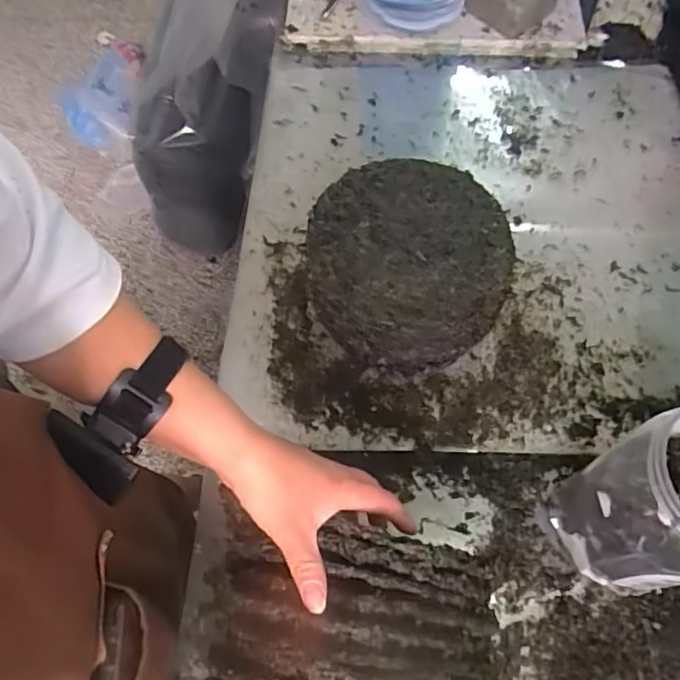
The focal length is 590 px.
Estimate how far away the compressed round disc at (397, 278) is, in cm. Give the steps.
Endpoints: (406, 159), (407, 372)
Real size ≈ 22.7 cm
Size in pixels = sqrt((407 - 406)^2 + (372 - 159)^2) = 213 px
Distance from the camera = focal length * real size / size in pixels = 590 * 22.7 / 213 = 62.9 cm
